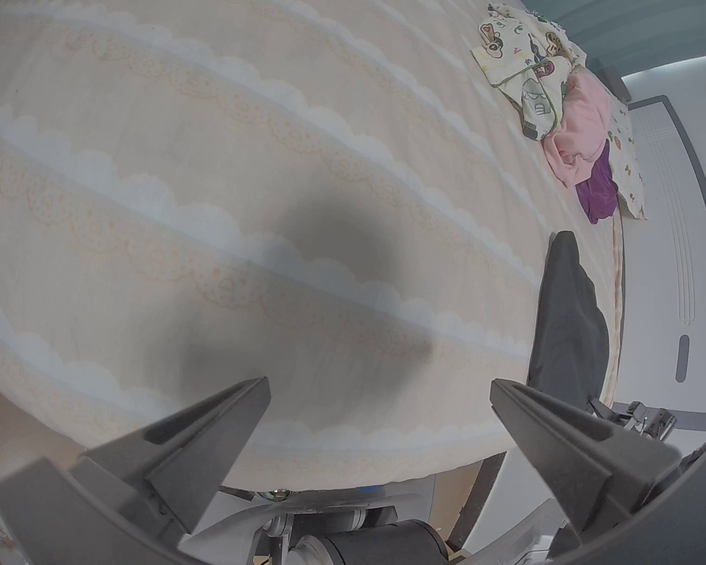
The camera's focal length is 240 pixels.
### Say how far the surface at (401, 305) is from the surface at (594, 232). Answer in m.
0.598

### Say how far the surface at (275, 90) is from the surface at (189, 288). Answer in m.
0.103

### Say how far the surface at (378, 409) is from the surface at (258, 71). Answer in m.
0.190

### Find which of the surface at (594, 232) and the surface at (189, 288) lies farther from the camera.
surface at (594, 232)

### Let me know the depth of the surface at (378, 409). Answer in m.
0.125

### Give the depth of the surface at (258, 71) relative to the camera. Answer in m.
0.094

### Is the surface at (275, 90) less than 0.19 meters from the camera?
Yes.

